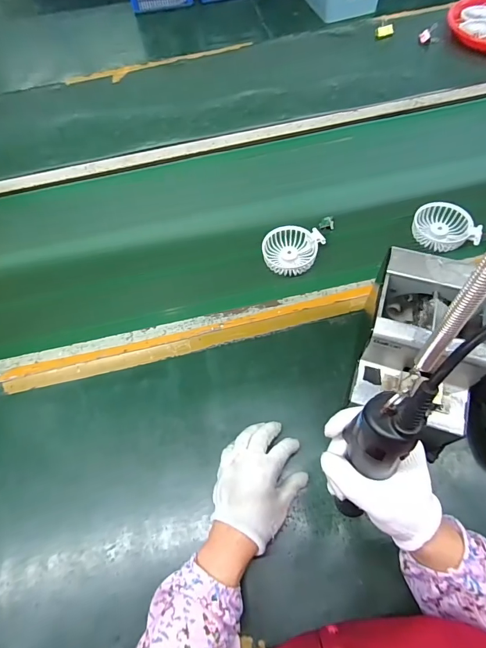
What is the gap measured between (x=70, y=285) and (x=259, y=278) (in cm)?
39.1

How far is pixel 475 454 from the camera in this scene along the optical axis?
0.468 m

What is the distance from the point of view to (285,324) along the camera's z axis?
57.9 centimetres

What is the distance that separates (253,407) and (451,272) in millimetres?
295

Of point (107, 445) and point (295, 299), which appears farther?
point (295, 299)

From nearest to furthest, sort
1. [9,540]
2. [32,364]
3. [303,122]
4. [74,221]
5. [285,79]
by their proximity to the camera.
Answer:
1. [9,540]
2. [32,364]
3. [74,221]
4. [303,122]
5. [285,79]

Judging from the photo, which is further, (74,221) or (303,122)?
(303,122)

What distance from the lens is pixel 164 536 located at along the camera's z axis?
455 millimetres

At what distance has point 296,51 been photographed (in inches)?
38.03

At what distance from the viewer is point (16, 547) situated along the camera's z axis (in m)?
0.462

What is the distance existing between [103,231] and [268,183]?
1.136 ft

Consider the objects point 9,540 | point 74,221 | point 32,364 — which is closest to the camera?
point 9,540

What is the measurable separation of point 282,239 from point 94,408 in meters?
0.395

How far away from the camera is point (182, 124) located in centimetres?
85.4

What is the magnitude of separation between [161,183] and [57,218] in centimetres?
21.1

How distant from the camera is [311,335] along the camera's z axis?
0.560 m

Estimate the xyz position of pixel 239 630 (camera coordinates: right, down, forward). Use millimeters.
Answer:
(-4, 316, 397)

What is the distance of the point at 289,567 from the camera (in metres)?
0.432

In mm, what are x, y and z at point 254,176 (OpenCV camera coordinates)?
(23, -305, 774)

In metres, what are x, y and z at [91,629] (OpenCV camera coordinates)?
(-0.162, 0.327, 0.413)

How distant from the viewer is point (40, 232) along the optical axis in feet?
2.390

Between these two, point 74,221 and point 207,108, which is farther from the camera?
point 207,108

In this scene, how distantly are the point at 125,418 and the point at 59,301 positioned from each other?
0.298 m
